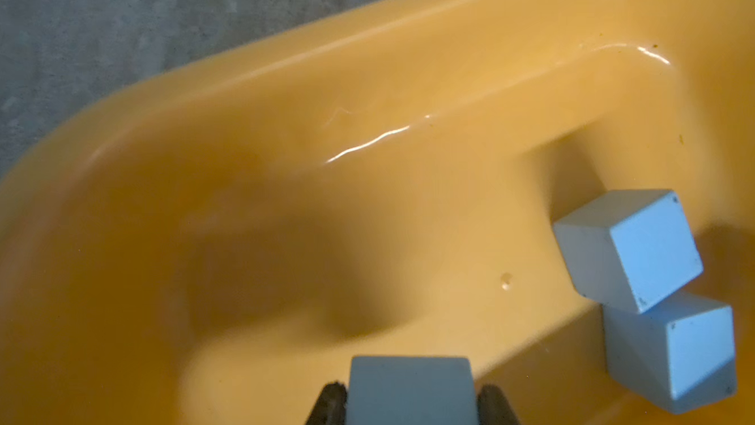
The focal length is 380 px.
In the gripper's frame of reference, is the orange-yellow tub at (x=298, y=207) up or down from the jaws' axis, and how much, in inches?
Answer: 0.9 inches up.
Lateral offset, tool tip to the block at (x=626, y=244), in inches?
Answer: 2.9 inches right.
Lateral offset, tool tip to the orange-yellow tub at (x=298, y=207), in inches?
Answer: 1.5 inches left.
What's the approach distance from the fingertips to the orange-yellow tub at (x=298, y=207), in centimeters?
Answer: Approximately 5.1 centimeters.
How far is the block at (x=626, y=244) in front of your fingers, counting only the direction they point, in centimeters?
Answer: Approximately 4.2 centimeters.
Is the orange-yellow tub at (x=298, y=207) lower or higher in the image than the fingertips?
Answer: Higher.
